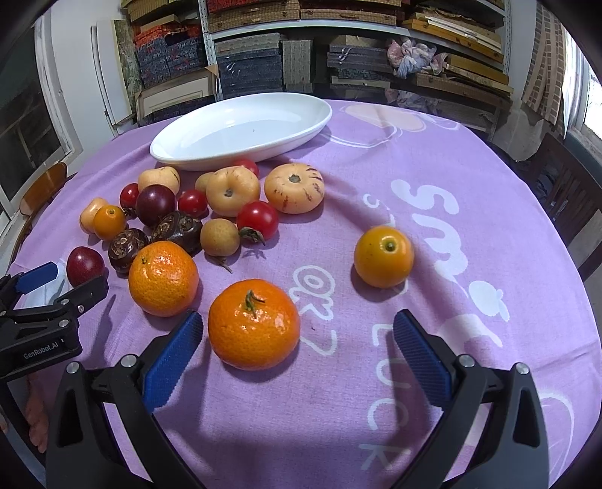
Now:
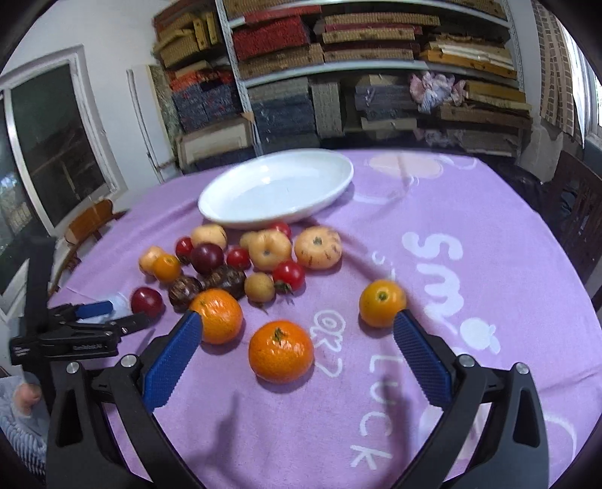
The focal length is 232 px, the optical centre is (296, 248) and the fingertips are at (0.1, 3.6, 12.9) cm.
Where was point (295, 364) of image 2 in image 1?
[278, 344]
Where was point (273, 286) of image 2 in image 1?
[237, 234]
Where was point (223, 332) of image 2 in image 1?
[172, 300]
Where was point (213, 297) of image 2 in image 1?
[158, 252]
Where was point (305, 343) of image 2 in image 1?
[290, 313]
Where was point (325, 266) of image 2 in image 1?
[303, 209]
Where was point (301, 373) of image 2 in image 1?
[285, 355]
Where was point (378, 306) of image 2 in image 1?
[385, 258]
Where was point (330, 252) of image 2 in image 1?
[311, 192]
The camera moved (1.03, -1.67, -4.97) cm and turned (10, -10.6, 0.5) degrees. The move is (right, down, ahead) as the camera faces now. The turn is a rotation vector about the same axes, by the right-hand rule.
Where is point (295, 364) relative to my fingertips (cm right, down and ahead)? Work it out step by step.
In image 1: (278, 344)
Lens distortion: too large to triangulate
Depth ≈ 13.7 cm
Right of the camera ≈ -0.1 cm
Down from the camera ≈ 7.5 cm
From the fingertips = (right, down, depth) − fingertips = (-0.1, 7.5, 13.7) − (0.1, 3.6, 12.9) = (-0.2, 3.9, 0.8) cm
If I closed now, would that point be between the fingertips? no
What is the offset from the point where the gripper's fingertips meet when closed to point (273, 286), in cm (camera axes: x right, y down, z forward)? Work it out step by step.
In image 1: (237, 234)
Lens distortion: too large to triangulate
Depth ≈ 20.8 cm
Right of the camera = (x − centre x) × depth ÷ focal length = (273 − 296) × 20.8 ÷ 232 = -2.1 cm
Down from the camera = (y − centre y) × depth ÷ focal length = (286 − 248) × 20.8 ÷ 232 = 3.4 cm
From the fingertips = (right, down, depth) − fingertips = (-2.1, 3.4, 20.8) − (0.1, 3.6, 12.9) = (-2.2, -0.2, 7.9) cm
If I closed now, would that point be between the fingertips? no
